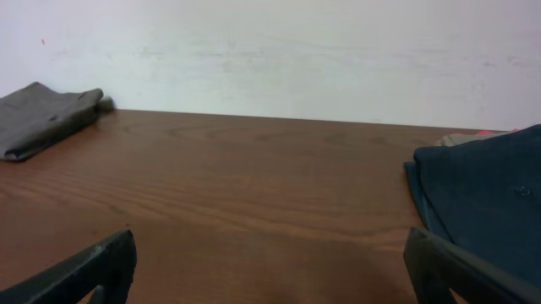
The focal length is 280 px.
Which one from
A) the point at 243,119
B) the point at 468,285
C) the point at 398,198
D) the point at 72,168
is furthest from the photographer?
the point at 243,119

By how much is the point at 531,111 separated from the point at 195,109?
67.2cm

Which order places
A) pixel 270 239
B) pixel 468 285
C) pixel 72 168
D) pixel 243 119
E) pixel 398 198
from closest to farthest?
1. pixel 468 285
2. pixel 270 239
3. pixel 398 198
4. pixel 72 168
5. pixel 243 119

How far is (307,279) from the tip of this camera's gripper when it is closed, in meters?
0.205

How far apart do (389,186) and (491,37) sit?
0.322m

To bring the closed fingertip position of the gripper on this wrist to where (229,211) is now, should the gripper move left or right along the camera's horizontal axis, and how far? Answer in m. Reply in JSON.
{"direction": "left", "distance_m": 0.051}

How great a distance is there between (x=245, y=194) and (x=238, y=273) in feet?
0.415

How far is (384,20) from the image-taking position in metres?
0.480

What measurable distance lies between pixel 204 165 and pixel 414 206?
1.049 feet

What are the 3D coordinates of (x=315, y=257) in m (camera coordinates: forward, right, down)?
(0.296, 0.052, 0.115)

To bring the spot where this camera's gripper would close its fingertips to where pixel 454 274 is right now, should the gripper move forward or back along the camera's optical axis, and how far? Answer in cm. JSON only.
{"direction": "back", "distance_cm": 2.3}

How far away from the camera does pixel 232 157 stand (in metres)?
0.478

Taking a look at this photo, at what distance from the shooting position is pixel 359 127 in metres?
0.559

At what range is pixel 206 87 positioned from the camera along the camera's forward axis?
61.5cm

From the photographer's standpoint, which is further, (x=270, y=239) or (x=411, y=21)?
(x=411, y=21)

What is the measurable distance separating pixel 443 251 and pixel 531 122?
627 mm

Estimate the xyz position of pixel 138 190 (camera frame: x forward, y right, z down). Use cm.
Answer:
(40.6, -19.3, 5.9)

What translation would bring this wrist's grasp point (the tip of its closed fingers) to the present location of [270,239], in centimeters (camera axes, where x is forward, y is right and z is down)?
(22.4, 0.4, 6.8)

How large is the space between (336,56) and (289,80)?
0.104 metres

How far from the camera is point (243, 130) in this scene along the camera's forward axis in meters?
0.566

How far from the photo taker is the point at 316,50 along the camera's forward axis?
528 millimetres

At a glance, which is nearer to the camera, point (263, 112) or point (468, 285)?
point (468, 285)

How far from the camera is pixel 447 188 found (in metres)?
0.353

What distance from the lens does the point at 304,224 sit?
33.8cm

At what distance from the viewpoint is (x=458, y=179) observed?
359 mm

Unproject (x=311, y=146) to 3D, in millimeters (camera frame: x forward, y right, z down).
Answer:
(501, 79, -8)

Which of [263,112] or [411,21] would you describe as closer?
[411,21]
